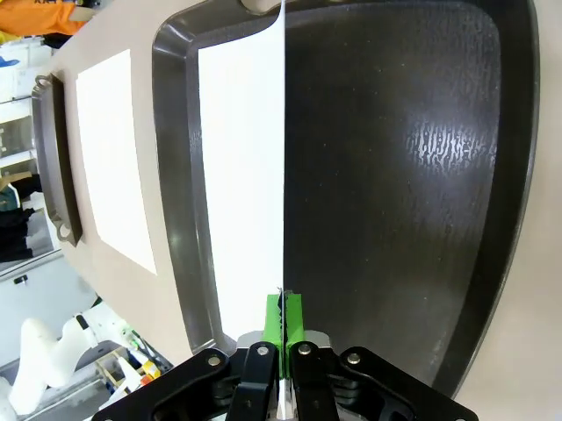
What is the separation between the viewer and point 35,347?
66.6 cm

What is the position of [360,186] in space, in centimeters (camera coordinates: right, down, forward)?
(4.8, -2.0, 19.3)

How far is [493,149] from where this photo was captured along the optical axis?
137mm

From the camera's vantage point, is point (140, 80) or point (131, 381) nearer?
point (140, 80)

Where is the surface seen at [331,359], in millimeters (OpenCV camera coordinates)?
(16, 47, 98)

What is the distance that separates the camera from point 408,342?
200mm

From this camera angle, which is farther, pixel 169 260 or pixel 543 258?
pixel 169 260

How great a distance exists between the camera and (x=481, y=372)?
0.564 ft

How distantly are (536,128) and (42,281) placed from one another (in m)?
4.726

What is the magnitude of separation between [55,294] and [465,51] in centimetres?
479.5

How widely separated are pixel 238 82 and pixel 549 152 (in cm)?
21.4

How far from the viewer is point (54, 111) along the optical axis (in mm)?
491

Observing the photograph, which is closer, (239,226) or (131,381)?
(239,226)

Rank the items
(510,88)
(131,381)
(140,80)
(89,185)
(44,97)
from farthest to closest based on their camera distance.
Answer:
(131,381) → (44,97) → (89,185) → (140,80) → (510,88)

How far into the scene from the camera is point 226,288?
12.30 inches

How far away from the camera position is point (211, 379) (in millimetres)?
88

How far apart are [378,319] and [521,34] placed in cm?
20.0

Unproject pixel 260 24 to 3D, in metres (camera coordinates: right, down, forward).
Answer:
(-0.016, -0.139, 0.197)

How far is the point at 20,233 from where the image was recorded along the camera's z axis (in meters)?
2.859

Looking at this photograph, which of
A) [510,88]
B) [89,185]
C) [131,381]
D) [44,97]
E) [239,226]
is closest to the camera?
[510,88]

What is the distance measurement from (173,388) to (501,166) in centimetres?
17.4

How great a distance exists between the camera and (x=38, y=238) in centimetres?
328.5

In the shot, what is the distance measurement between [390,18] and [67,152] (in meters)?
0.644
